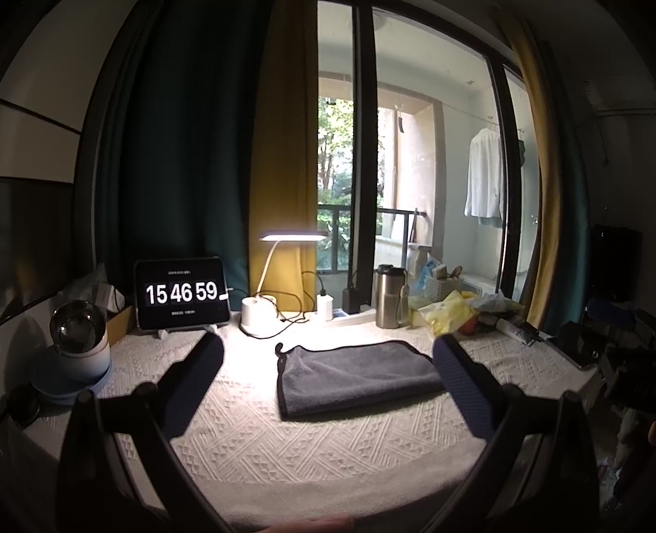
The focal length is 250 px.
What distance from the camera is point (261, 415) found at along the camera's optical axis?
316 millimetres

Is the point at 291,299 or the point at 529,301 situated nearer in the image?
the point at 291,299

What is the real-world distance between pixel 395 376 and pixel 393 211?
2.305 meters

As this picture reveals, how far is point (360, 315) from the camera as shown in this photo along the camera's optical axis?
26.88 inches

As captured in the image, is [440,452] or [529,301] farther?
[529,301]

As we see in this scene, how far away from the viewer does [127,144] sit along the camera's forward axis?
1.520 ft

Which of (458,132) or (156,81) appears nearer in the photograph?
(156,81)

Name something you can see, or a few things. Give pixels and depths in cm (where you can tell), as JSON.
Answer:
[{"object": "lit desk lamp", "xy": [263, 304], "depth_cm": 61.3}, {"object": "grey towel", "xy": [357, 375], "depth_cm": 41.8}, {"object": "tablet clock", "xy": [181, 293], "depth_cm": 55.6}, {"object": "glass ball", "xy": [80, 340]}, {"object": "white textured tablecloth", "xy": [287, 447], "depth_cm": 25.9}, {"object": "steel tumbler", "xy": [390, 295], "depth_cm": 62.4}]

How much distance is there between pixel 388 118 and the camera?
2.509m

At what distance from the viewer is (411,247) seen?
8.367ft

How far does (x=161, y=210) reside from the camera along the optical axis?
55.2 centimetres

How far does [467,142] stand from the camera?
2182mm

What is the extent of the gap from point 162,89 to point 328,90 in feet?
6.591

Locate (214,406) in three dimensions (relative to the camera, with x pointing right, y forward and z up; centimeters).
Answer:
(-17.2, 31.6, -21.9)

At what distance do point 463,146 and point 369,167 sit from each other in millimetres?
2163

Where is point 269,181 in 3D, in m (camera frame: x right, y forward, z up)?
(-0.140, 0.592, 0.207)

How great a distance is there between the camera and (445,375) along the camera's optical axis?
0.092 m

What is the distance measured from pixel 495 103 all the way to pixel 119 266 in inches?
71.14
